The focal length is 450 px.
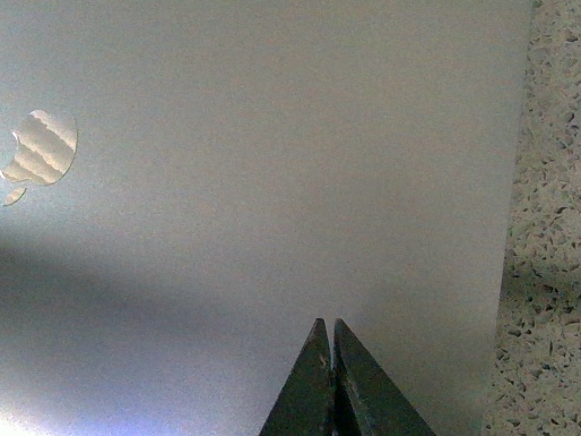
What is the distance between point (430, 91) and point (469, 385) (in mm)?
87

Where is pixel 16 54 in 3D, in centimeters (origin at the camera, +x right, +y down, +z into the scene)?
(-10.0, -6.0, 16.2)

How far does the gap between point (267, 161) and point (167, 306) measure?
1.89 inches

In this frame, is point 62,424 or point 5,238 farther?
point 5,238

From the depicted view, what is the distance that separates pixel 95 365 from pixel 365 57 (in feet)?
0.380

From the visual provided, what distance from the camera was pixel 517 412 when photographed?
128 mm

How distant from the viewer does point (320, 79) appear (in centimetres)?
13.2

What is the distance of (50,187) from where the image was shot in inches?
5.53

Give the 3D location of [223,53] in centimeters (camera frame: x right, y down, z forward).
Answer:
(-2.1, -5.1, 14.0)

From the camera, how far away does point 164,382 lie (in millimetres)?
113

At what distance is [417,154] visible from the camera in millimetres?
131

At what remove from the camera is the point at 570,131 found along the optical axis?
142mm

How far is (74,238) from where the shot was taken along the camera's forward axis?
133 millimetres

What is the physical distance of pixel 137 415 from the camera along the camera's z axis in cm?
11.2

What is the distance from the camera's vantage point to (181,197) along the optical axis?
0.420 ft

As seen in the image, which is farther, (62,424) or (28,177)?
(28,177)

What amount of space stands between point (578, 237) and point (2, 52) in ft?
0.676

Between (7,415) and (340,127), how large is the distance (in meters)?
0.122

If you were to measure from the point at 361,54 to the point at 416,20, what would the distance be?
24mm

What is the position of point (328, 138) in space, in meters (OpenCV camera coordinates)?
(0.010, -0.022, 0.126)
